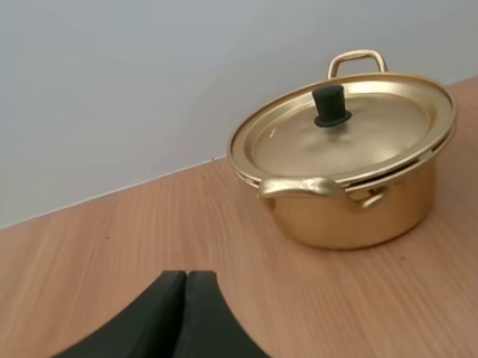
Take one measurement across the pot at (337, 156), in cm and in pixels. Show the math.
Real size ≈ 15.4 cm
Edge pixels: (272, 211), (447, 92)
Apparent size = √((447 - 272)² + (211 - 92)²) = 212 px
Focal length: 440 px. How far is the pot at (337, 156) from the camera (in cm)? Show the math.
Distance = focal length × real size / apparent size = 440 × 15.4 / 212 = 32.0 cm
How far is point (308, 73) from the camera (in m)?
0.47
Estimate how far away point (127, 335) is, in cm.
8.0
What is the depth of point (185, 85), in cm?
46.1
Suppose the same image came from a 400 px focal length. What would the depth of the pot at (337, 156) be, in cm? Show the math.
Distance = focal length × real size / apparent size = 400 × 15.4 / 212 = 29.1 cm
